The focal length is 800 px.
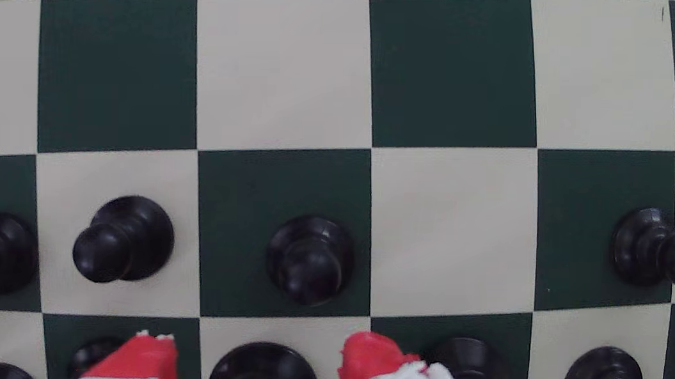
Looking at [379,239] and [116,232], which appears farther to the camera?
[379,239]

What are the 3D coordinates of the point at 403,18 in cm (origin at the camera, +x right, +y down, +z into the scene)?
(1.4, -3.6, 16.4)

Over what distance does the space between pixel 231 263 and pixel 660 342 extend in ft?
0.344

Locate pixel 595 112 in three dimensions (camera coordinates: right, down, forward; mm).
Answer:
(58, -17, 168)

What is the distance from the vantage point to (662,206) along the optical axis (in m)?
0.170

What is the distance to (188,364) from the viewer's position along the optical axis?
0.169 m

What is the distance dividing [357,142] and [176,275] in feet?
0.157

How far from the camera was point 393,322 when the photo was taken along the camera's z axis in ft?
0.558

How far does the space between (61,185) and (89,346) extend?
0.119 feet

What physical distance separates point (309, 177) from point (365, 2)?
0.039 metres

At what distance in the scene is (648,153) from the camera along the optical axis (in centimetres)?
16.9

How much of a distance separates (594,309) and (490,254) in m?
0.030

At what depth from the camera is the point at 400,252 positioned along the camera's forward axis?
16.8cm

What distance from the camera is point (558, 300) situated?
0.562 ft

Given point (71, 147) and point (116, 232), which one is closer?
point (116, 232)

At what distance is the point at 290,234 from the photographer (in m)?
0.159

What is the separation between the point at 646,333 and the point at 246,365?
9.5cm

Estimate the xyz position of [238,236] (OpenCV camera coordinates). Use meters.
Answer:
(-0.021, 0.010, 0.167)

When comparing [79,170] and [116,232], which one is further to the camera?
[79,170]

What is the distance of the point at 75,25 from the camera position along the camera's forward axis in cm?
16.2

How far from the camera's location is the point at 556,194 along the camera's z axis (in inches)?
6.65
